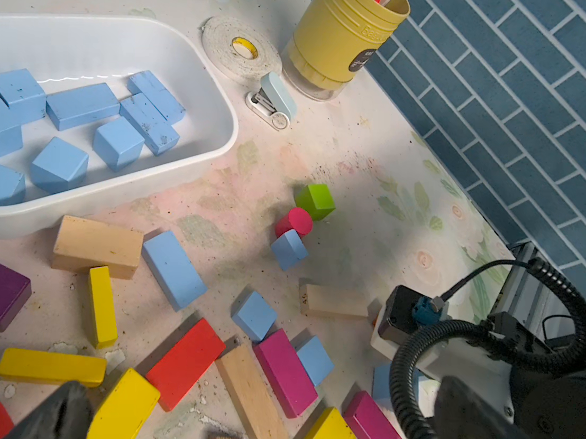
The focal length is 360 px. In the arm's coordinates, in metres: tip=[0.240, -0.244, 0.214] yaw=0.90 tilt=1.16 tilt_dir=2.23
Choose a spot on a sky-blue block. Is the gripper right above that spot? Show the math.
Sky-blue block: at (181, 283)
Where the gripper would land: (128, 426)
Gap right in the image ~ 0.025 m
Gap up in the image ~ 0.094 m
Image right, in the arm's axes = (cos(yaw), sin(yaw)) = (cos(0.90), sin(0.90)) = (0.622, 0.783)
Image up, in the arm's axes = (-sin(yaw), cos(yaw)) = (-0.783, 0.622)
Move = gap right * image right + gap up * image up = 0.025 * (0.622, 0.783) + 0.094 * (-0.783, 0.622) = (-0.058, 0.078) m
New position = tip + move = (0.240, -0.244) + (-0.058, 0.078) = (0.182, -0.166) m
Length of the move = sqrt((-0.058)**2 + 0.078**2) = 0.097 m
Lined up (within 0.02 m)? 0.097 >= 0.02, so no
